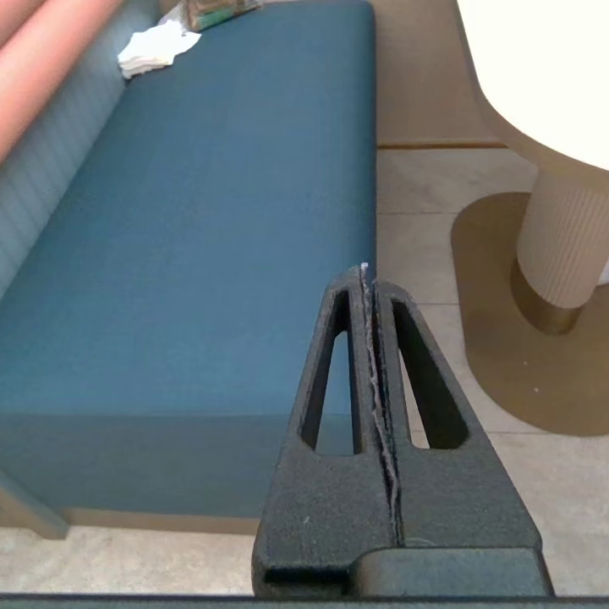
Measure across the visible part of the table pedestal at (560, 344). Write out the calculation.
Actual span ≈ 46.0 cm
Endpoints: (533, 193), (577, 434)
Span in the image = √((577 − 533)² + (434 − 193)²) = 245 px
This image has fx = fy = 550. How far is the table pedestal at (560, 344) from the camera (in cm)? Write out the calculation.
Depth = focal length × actual span / span in the image = 550 × 46.0 / 245 = 103.3 cm
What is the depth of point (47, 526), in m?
0.901
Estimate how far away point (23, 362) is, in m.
0.639
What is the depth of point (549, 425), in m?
1.020
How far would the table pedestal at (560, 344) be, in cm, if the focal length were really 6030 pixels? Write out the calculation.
Depth = focal length × actual span / span in the image = 6030 × 46.0 / 245 = 1132.2 cm
